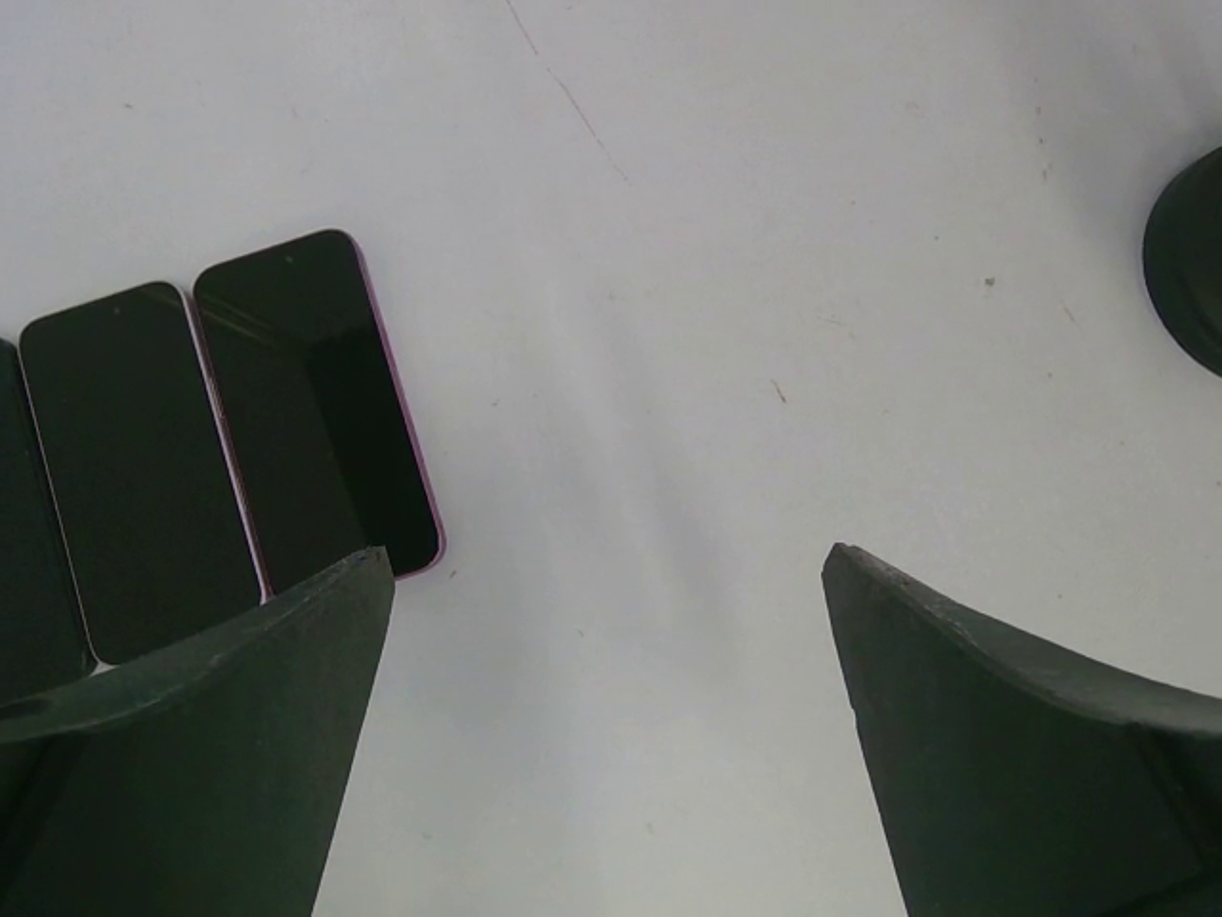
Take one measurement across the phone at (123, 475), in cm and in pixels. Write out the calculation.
Physical span ≈ 7.0 cm
Edges: (54, 493), (225, 450)
Apparent span = √((225 - 54)² + (493 - 450)²) = 176 px
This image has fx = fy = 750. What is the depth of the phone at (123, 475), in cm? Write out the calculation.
Distance = focal length × physical span / apparent span = 750 × 7.0 / 176 = 29.8 cm
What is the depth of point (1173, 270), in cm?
31.5
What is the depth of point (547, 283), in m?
0.320
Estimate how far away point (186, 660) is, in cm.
9.1
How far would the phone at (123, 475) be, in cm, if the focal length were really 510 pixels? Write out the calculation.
Distance = focal length × physical span / apparent span = 510 × 7.0 / 176 = 20.3 cm
